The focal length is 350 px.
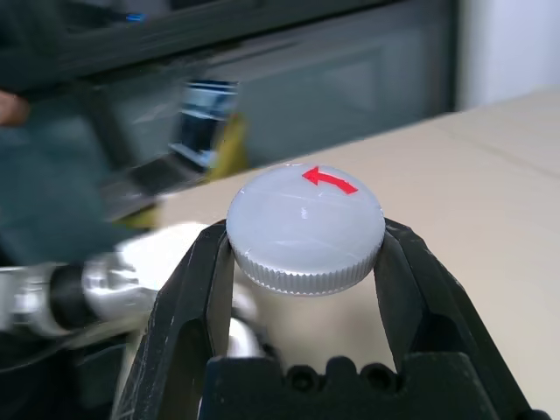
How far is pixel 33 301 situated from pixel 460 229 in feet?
1.540

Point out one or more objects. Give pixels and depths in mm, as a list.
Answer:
- round grey cap (305,227): 109 mm

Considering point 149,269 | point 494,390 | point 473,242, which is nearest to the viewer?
point 494,390

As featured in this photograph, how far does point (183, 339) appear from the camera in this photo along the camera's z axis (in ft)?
0.247

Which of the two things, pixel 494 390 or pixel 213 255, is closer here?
pixel 494 390

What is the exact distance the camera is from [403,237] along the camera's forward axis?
0.106 metres

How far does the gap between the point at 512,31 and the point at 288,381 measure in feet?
5.045

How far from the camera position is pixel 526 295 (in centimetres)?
32.7

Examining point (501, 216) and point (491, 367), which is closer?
point (491, 367)

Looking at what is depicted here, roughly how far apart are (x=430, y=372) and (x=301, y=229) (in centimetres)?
5.6

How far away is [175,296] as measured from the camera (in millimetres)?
87

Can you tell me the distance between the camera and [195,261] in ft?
0.322

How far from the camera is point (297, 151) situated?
4.536 feet

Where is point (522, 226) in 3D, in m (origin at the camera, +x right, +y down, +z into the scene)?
(0.302, 0.020, 0.412)

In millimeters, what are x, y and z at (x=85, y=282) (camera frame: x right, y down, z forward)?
(-163, 63, 295)

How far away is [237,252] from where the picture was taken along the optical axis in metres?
0.107

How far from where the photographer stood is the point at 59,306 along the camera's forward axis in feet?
0.961

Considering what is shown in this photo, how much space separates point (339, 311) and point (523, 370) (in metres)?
0.162
